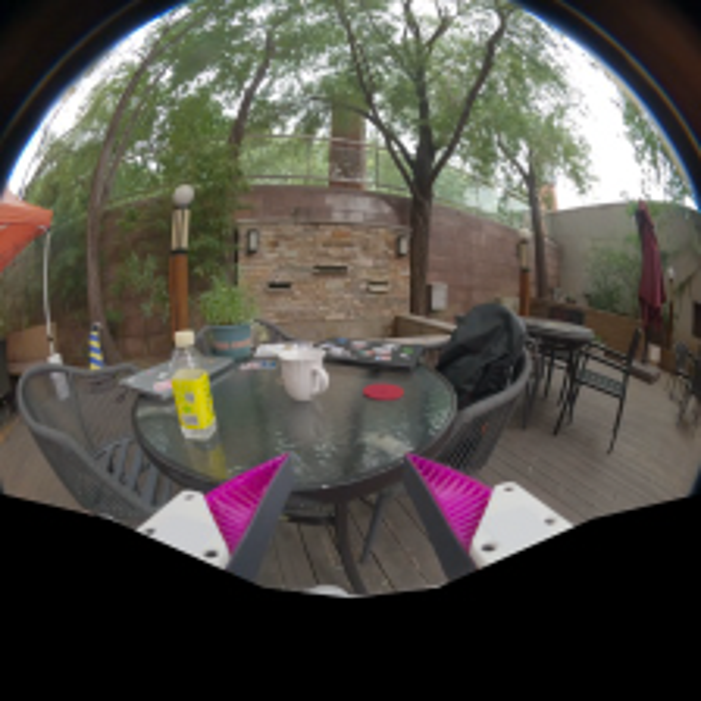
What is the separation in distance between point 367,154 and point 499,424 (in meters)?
4.238

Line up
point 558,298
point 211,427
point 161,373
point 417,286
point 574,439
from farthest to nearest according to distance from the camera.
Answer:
1. point 558,298
2. point 417,286
3. point 574,439
4. point 161,373
5. point 211,427

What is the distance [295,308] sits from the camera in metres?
3.683

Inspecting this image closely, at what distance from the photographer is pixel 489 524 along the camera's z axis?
0.068 meters

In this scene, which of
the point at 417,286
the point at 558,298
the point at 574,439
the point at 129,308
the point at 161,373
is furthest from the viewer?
the point at 558,298

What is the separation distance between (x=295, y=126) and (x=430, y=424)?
4318 millimetres

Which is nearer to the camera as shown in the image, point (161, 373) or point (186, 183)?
point (161, 373)

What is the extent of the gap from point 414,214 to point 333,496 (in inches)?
171.13

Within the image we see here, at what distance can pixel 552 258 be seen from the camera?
5185mm

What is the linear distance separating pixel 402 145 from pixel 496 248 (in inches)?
107.07

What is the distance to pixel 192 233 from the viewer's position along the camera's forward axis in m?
2.453

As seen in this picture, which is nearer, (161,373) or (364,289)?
(161,373)

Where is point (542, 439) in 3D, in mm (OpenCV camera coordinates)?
(1429, 680, 1587)

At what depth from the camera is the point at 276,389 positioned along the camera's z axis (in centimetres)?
61.2

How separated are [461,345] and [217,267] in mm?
2803

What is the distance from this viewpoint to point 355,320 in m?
4.012

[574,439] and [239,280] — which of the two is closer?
[574,439]

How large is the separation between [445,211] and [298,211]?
2.474 metres

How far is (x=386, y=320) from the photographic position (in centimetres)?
418.8

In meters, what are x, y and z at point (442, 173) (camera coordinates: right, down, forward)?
(1.573, -3.045, 3.836)

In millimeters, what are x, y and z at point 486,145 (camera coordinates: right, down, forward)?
(2575, -3898, 3594)

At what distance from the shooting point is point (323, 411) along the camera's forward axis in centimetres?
52.2

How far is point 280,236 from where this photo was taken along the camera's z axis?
3371mm
